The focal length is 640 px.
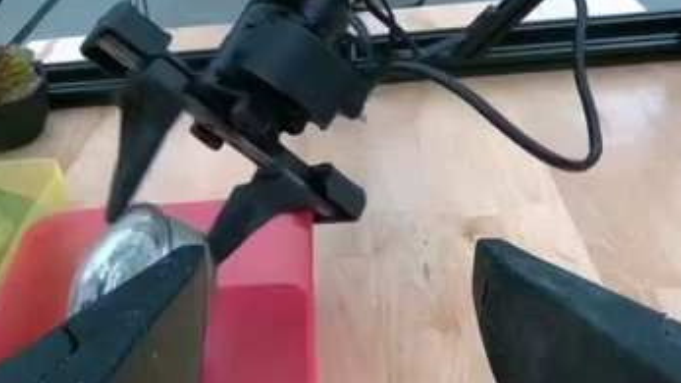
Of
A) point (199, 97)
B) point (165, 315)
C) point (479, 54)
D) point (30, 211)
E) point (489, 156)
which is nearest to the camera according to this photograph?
point (165, 315)

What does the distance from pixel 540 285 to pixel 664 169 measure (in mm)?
469

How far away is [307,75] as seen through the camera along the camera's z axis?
0.305 metres

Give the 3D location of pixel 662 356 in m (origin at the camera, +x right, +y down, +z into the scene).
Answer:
(0.033, 0.017, 0.069)

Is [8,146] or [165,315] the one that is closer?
[165,315]

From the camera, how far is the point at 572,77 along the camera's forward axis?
2.012 ft

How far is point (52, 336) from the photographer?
0.070m

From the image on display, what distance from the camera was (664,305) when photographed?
1.327ft

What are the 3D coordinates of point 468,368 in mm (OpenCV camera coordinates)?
(71, 100, 375)

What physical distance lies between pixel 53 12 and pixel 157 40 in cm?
310.2

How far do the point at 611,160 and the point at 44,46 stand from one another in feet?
2.075

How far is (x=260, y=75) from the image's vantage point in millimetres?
307

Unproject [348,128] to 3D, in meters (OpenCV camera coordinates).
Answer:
(0.006, -0.057, 0.574)

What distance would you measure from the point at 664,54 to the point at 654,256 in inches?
10.95

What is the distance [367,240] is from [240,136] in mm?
152

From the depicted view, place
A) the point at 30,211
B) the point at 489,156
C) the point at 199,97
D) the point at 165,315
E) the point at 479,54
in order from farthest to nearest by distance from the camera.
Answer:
1. the point at 479,54
2. the point at 489,156
3. the point at 30,211
4. the point at 199,97
5. the point at 165,315

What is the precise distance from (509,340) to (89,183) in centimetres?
49.6

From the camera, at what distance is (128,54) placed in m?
0.303

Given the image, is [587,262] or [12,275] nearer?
[12,275]

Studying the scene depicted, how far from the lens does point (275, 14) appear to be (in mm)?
337

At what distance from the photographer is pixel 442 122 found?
0.570 meters

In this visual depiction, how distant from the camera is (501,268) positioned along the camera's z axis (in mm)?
98

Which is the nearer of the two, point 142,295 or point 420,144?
point 142,295
